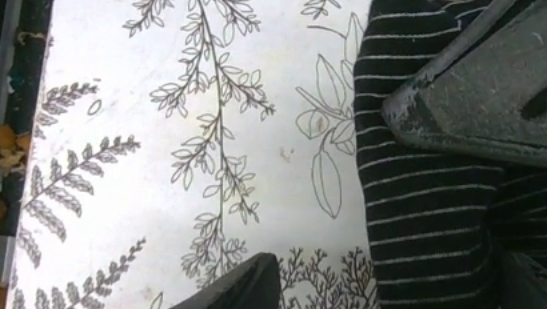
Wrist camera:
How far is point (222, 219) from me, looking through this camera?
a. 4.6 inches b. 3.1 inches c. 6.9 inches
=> c
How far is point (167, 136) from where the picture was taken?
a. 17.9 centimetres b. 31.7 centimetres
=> a
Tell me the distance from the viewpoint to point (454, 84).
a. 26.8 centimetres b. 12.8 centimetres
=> b
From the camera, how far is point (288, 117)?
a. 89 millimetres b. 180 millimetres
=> b
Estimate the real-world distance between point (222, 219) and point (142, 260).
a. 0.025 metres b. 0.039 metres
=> a
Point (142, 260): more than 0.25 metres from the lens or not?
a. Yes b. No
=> b
